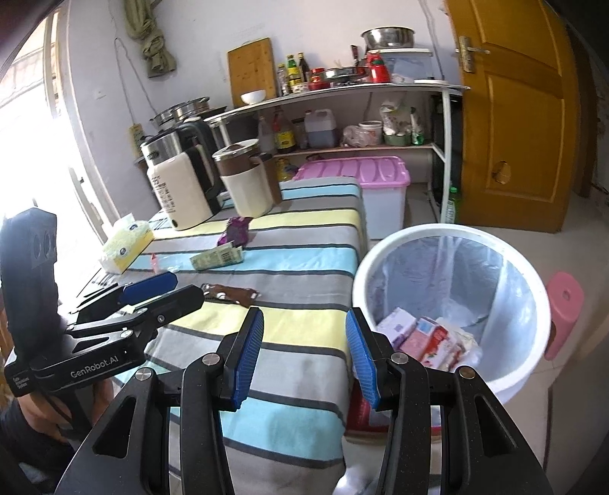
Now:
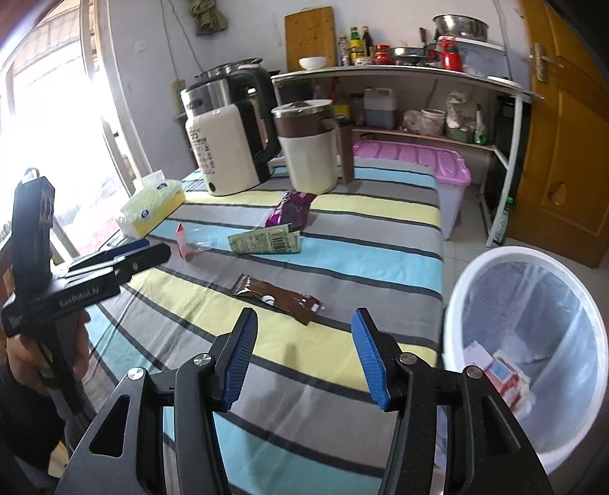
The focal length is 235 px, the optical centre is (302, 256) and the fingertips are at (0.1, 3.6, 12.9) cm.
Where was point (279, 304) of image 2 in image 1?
[229, 297]
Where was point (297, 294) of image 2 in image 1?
[241, 289]
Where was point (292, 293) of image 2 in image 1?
[238, 289]
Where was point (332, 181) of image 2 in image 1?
[267, 205]
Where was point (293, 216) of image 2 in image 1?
[235, 235]
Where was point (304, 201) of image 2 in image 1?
[243, 223]
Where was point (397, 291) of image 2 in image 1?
[314, 275]
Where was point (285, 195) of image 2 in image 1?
[228, 221]
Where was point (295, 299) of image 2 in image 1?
[240, 292]
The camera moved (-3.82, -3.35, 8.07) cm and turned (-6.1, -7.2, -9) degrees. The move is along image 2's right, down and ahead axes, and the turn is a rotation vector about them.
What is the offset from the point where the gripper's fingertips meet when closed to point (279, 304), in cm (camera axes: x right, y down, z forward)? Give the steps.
In image 1: (229, 297)
Lens distortion: small
With the camera's turn undone = (229, 297) rotated by (6.1, 7.2, 9) degrees = (257, 262)
Disparity in y = 262 - 304 = -42 px
Pixels from centre = 262 - 256 = 6 px
Depth = (focal length * move down - pixels from centre * move ahead) / disparity = (235 * (-3.35) - 6 * 8.07) / (-42) = (-787.25 - 48.42) / (-42) = -835.67 / (-42) = 19.9 cm
Right of the camera = (x - centre x) * depth / focal length = (279 - 302) * 19.9 / 235 = -1.9 cm
Down from the camera = (y - centre y) * depth / focal length = (304 - 256) * 19.9 / 235 = 4.1 cm
From the fingertips = (right, down, depth) - fingertips = (-1.9, 4.1, 19.9) - (0.1, 3.6, 12.9) = (-2.0, 0.5, 7.0) cm
Between the fingers? no
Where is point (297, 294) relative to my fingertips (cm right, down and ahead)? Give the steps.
In image 1: (241, 289)
Lens distortion: small
With the camera's turn undone = (241, 289) rotated by (6.1, 7.2, 9) degrees = (270, 256)
Disparity in y = 256 - 294 = -38 px
Pixels from centre = 256 - 256 = 0 px
Depth = (focal length * move down - pixels from centre * move ahead) / disparity = (235 * (-3.35) - 0 * 8.07) / (-38) = (-787.25 - 0) / (-38) = -787.25 / (-38) = 20.7 cm
Right of the camera = (x - centre x) * depth / focal length = (297 - 302) * 20.7 / 235 = -0.4 cm
Down from the camera = (y - centre y) * depth / focal length = (294 - 256) * 20.7 / 235 = 3.3 cm
From the fingertips = (right, down, depth) - fingertips = (-0.4, 3.3, 20.7) - (0.1, 3.6, 12.9) = (-0.5, -0.3, 7.8) cm
Between the fingers? no
